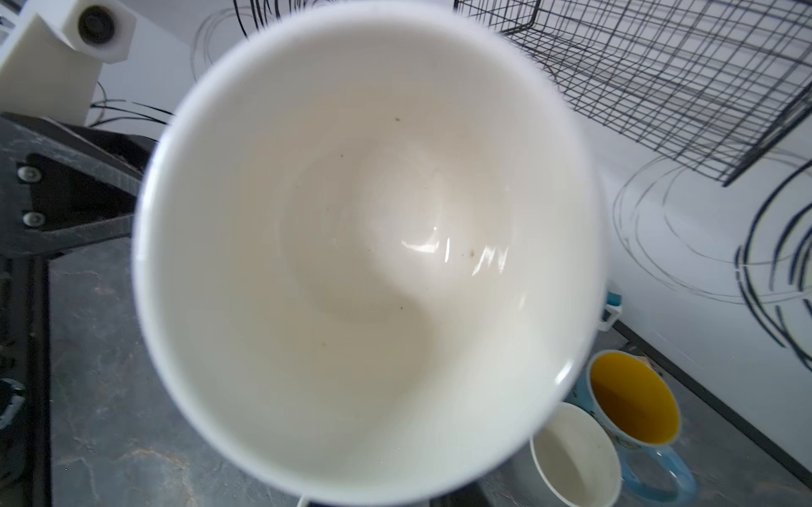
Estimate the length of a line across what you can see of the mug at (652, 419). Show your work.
Real size ≈ 7.4 cm
Edge pixels: (615, 446), (676, 403)
Apparent size = √((676 − 615)² + (446 − 403)²) = 75 px
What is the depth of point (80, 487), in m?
0.324
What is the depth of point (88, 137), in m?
0.167
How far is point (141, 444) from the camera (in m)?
0.349
